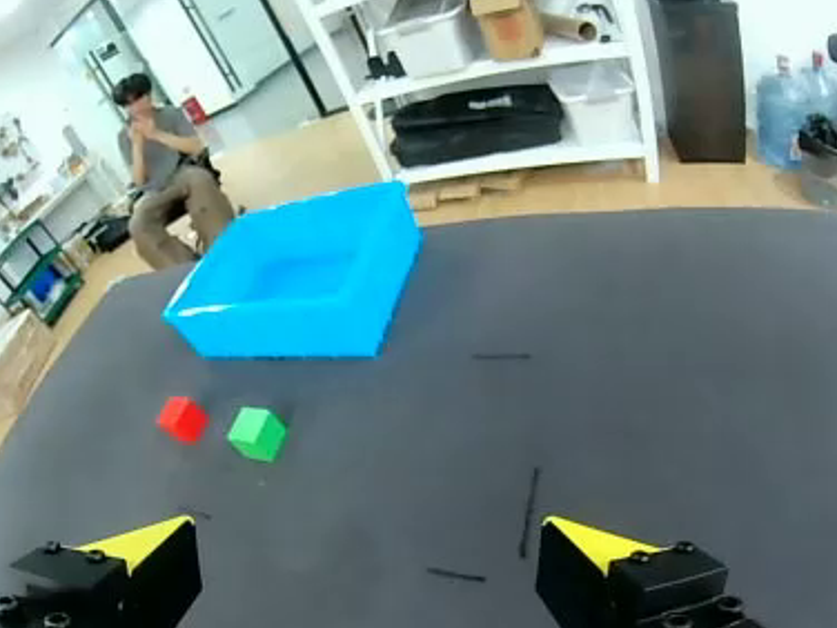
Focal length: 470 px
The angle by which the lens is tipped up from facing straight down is 50 degrees.
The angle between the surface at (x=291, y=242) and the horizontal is 84 degrees.
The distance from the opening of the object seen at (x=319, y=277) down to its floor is 7.1 centimeters.
